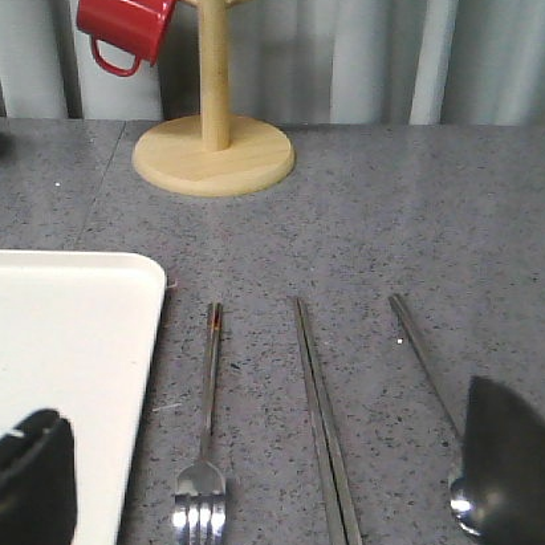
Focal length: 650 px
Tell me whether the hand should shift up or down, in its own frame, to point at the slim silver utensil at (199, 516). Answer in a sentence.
Shift down.
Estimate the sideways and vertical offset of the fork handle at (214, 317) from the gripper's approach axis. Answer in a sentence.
You'd move 36 mm left and 105 mm down.
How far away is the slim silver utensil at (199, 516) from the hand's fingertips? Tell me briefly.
206 mm.
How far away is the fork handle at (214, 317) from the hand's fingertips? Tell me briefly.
307 mm.
